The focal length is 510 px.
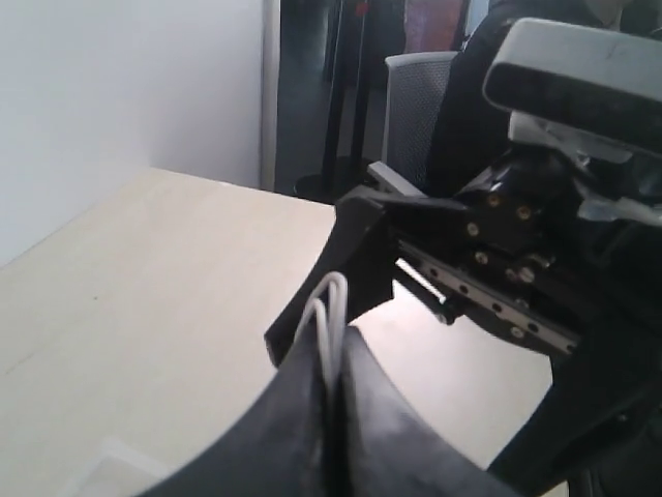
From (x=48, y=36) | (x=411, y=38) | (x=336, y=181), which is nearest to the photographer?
(x=48, y=36)

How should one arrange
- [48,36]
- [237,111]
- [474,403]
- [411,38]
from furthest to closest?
[411,38] > [237,111] > [48,36] > [474,403]

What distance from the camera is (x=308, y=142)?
2.931m

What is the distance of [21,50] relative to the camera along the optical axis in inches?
24.10

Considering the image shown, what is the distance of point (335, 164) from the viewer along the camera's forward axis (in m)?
2.772

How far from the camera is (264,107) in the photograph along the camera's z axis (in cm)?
136.9

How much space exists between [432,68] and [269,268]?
863 mm

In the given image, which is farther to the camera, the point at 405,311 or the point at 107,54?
the point at 107,54

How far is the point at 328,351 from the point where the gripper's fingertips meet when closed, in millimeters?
21

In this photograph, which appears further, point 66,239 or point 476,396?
point 66,239

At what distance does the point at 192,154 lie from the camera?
43.07 inches

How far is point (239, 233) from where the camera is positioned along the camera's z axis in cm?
80.8

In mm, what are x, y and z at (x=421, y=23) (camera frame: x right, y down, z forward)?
(579, -1268, 3219)

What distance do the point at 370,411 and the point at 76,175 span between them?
0.794 meters

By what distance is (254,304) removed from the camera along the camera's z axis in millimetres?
660

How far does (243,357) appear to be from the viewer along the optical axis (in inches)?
22.78

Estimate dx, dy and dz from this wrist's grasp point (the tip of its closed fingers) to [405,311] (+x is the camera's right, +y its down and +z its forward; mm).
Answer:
(100, 82, 554)

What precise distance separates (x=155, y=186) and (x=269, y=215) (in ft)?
0.727

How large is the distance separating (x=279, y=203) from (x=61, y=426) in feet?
1.654

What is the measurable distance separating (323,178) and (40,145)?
6.405ft

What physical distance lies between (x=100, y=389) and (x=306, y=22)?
3.361 metres

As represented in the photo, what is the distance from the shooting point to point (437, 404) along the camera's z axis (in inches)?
21.46

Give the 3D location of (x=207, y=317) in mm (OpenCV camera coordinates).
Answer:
(-151, 114, 631)

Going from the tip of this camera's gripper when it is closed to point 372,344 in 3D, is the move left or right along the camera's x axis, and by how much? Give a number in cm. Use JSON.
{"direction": "right", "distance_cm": 5.1}

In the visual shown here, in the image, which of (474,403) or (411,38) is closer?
(474,403)

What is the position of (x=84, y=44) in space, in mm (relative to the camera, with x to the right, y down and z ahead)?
(-338, -250, 708)

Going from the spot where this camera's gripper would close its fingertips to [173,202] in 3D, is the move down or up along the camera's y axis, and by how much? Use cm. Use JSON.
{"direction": "up", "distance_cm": 7.1}
